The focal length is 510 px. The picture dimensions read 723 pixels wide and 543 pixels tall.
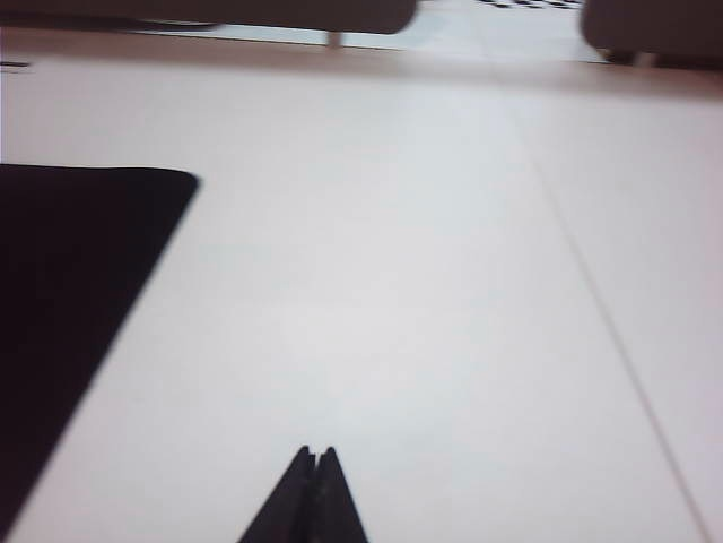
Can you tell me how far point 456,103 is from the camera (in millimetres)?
544

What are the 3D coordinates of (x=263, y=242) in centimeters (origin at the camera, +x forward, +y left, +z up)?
(33.9, 6.9, 1.8)

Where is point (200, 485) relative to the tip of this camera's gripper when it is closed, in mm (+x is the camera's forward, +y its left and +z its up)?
(115, 60, -51)

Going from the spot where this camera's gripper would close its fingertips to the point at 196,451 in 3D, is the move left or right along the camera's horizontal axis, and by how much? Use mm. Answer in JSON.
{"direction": "left", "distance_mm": 65}

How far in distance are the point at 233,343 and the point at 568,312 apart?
0.19 m

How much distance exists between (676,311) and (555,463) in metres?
0.14

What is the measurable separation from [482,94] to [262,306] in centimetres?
39.6

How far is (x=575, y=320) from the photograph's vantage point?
0.30 metres

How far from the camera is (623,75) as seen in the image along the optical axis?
0.65 m

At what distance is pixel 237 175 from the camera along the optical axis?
0.40 metres

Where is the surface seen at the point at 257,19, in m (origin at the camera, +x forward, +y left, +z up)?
(0.639, 0.137, 0.309)

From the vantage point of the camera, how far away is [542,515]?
0.21m

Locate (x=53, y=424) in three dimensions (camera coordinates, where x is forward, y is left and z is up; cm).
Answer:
(22.5, 13.7, -6.7)

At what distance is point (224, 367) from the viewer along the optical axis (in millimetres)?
258

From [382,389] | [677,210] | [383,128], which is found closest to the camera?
[382,389]

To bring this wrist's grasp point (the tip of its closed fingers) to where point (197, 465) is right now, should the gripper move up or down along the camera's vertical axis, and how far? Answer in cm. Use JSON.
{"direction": "down", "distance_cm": 4.5}

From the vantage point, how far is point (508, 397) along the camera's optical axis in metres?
0.25

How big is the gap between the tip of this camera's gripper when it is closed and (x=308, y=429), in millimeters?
144

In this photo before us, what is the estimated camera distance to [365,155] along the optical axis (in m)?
0.44

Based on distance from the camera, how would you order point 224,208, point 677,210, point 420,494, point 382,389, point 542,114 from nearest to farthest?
1. point 420,494
2. point 382,389
3. point 224,208
4. point 677,210
5. point 542,114

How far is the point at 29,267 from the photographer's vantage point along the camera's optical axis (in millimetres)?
302

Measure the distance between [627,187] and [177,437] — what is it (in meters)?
0.39

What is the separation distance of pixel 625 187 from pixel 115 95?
47.8 cm

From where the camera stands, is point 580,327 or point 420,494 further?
point 580,327

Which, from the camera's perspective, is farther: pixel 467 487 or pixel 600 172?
pixel 600 172

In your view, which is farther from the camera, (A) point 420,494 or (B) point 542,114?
(B) point 542,114

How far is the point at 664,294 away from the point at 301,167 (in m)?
0.28
